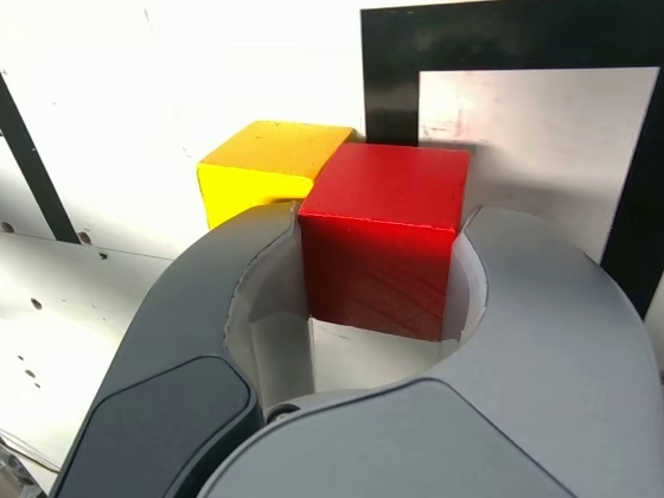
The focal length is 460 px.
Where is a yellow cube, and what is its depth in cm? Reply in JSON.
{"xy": [272, 161], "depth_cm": 14.1}
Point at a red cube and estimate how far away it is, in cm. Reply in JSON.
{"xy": [380, 214], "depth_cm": 11.0}
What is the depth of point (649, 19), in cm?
11.5
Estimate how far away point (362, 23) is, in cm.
14.0
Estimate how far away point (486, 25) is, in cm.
12.9
